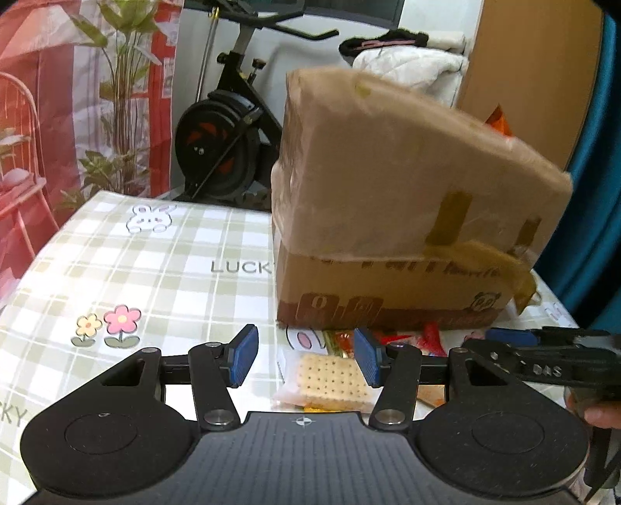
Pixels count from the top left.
* **proximity winner the checked tablecloth at 136,263 vs the white quilt at 406,67:** the checked tablecloth
* **proximity winner the tall brown cardboard box at 406,218 vs the exercise bike at 224,128:** the tall brown cardboard box
* **the wooden panel at 524,77 z-depth:** 15.7 inches
* **the spot at pixel 141,249 observed depth:** 13.2 inches
* **nearer to lens (the cracker packet at 329,379 / the spot at pixel 413,307):** the cracker packet at 329,379
* **closest to lens, the spot at pixel 520,247 or the spot at pixel 101,231:** the spot at pixel 520,247
* **distance from camera to the spot at pixel 314,32:** 38.4 inches
